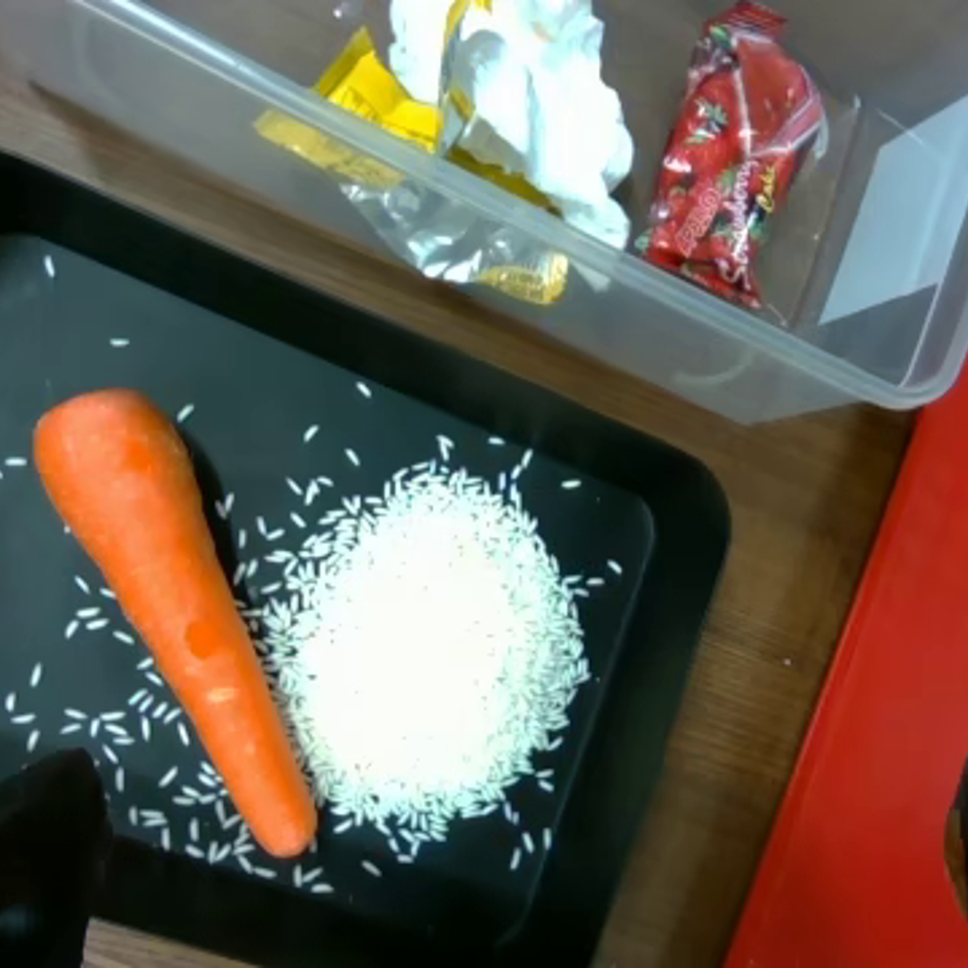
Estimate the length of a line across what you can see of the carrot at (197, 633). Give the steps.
Physical span ~ 14.8 cm
Endpoints: (78, 395), (304, 847)
Span in the image = sqrt((304 - 78)**2 + (847 - 395)**2) = 505 px
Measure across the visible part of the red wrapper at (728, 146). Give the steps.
Physical span ~ 4.8 cm
Endpoints: (676, 129), (793, 169)
Span in the image = sqrt((793 - 676)**2 + (169 - 129)**2) = 124 px
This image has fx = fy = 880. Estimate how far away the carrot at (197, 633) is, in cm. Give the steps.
Depth = focal length * physical span / span in the image = 880 * 14.8 / 505 = 25.8 cm
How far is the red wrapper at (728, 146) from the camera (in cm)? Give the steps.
Depth = focal length * physical span / span in the image = 880 * 4.8 / 124 = 34.1 cm
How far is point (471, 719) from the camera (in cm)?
29.7
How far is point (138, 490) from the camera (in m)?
0.25
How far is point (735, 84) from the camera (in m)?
0.32
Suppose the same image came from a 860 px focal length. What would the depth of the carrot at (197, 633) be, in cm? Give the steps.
Depth = focal length * physical span / span in the image = 860 * 14.8 / 505 = 25.2 cm
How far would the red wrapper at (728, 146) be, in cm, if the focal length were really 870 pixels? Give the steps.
Depth = focal length * physical span / span in the image = 870 * 4.8 / 124 = 33.7 cm
